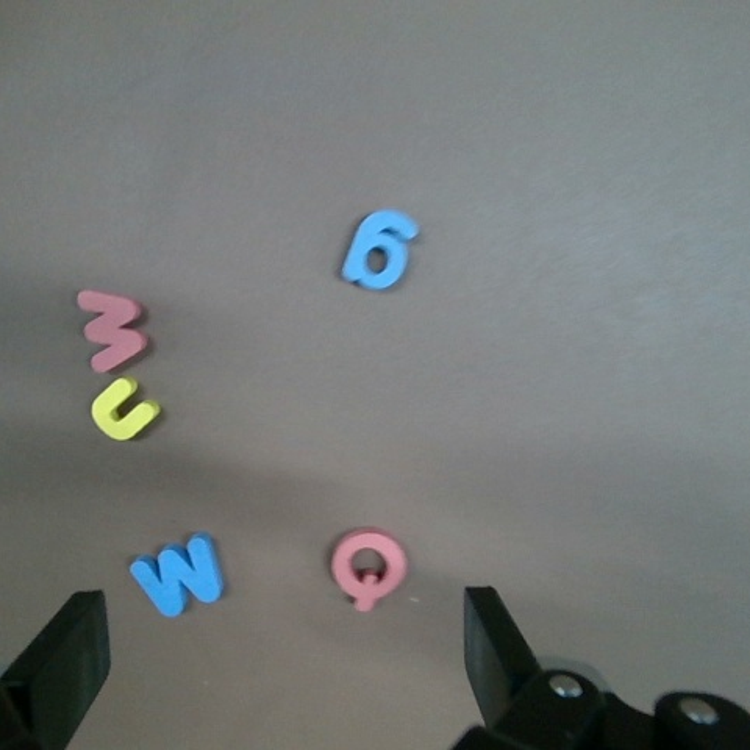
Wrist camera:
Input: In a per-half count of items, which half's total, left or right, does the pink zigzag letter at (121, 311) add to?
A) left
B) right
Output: A)
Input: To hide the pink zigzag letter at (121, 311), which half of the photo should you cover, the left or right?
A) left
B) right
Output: A)
